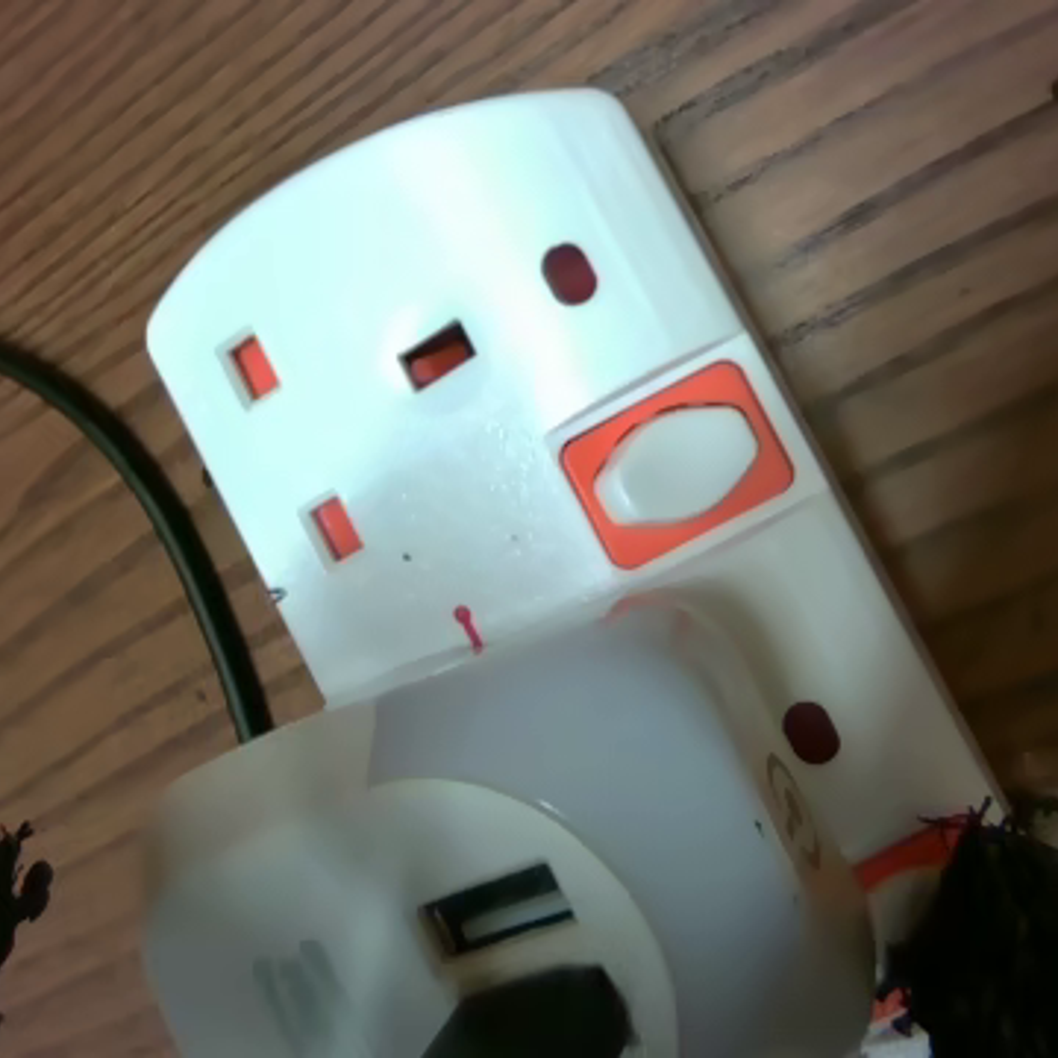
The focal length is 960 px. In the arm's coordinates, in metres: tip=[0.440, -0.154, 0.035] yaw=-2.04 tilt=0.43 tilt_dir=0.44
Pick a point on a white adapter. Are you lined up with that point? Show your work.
White adapter: at (427, 824)
Going straight down, the gripper lands at: (477, 875)
Gap right in the picture ≈ 0.001 m
Gap up in the picture ≈ 0.013 m
Picture right, in the arm's axes = (cos(yaw), sin(yaw)) = (cos(-2.04), sin(-2.04)) = (-0.452, -0.892)
Picture up, in the arm's axes = (-sin(yaw), cos(yaw)) = (0.892, -0.452)
Move = gap right × picture right + gap up × picture up = 0.001 × (-0.452, -0.892) + 0.013 × (0.892, -0.452) = (0.011, -0.007) m
Goal = tip + move = (0.440, -0.154) + (0.011, -0.007) = (0.451, -0.161) m
Length of the move = √(0.011² + (-0.007)²) = 0.013 m
Lined up (within 0.02 m)? 0.013 < 0.02, so yes
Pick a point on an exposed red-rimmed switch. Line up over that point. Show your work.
Exposed red-rimmed switch: at (674, 468)
Going straight down, the gripper lands at: (477, 875)
Gap right in the picture ≈ 0.015 m
Gap up in the picture ≈ 0.039 m
Picture right, in the arm's axes = (cos(yaw), sin(yaw)) = (cos(-2.04), sin(-2.04)) = (-0.452, -0.892)
Picture up, in the arm's axes = (-sin(yaw), cos(yaw)) = (0.892, -0.452)
Move = gap right × picture right + gap up × picture up = 0.015 × (-0.452, -0.892) + 0.039 × (0.892, -0.452) = (0.028, -0.031) m
Goal = tip + move = (0.440, -0.154) + (0.028, -0.031) = (0.468, -0.185) m
Length of the move = √(0.028² + (-0.031)²) = 0.042 m
Lined up to begin with (within 0.02 m)? 0.042 ≥ 0.02, so no
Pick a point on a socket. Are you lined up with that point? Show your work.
Socket: at (518, 383)
Going straight down, the gripper lands at: (477, 875)
Gap right in the picture ≈ -0.002 m
Gap up in the picture ≈ 0.048 m
Picture right, in the arm's axes = (cos(yaw), sin(yaw)) = (cos(-2.04), sin(-2.04)) = (-0.452, -0.892)
Picture up, in the arm's axes = (-sin(yaw), cos(yaw)) = (0.892, -0.452)
Move = gap right × picture right + gap up × picture up = -0.002 × (-0.452, -0.892) + 0.048 × (0.892, -0.452) = (0.044, -0.020) m
Goal = tip + move = (0.440, -0.154) + (0.044, -0.020) = (0.484, -0.174) m
Length of the move = √(0.044² + (-0.020)²) = 0.048 m
Lined up (within 0.02 m)? 0.048 ≥ 0.02, so no
